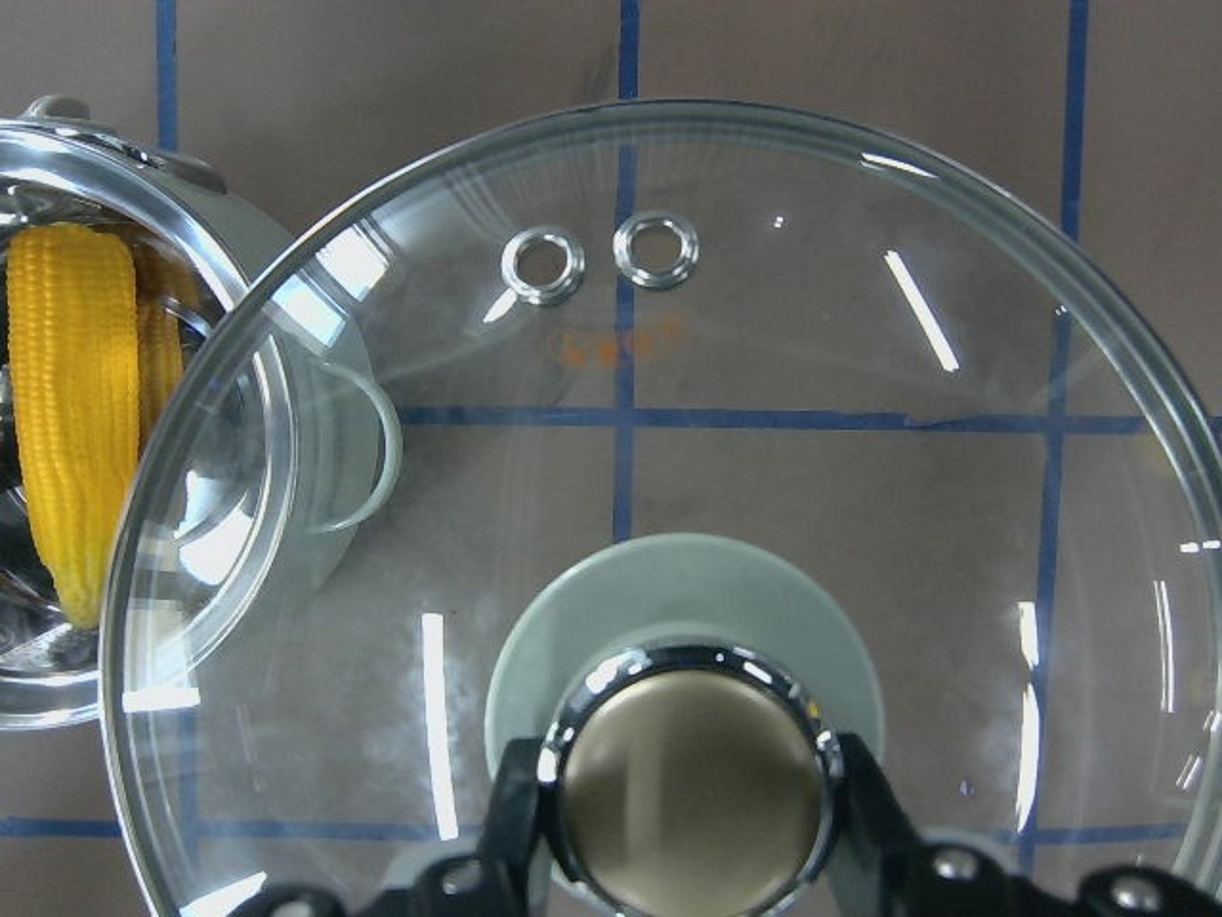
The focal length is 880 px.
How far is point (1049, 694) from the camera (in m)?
0.43
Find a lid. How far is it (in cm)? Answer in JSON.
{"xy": [905, 564], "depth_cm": 47.9}
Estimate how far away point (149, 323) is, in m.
0.42
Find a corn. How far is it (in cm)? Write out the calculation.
Location: (73, 348)
Edges: (73, 226), (73, 623)
Apparent span = 623 - 226 = 397 px
Physical span: about 17.9 cm
Distance from the camera = focal length * physical span / apparent span = 880 * 17.9 / 397 = 39.7 cm
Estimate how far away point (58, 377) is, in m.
0.38
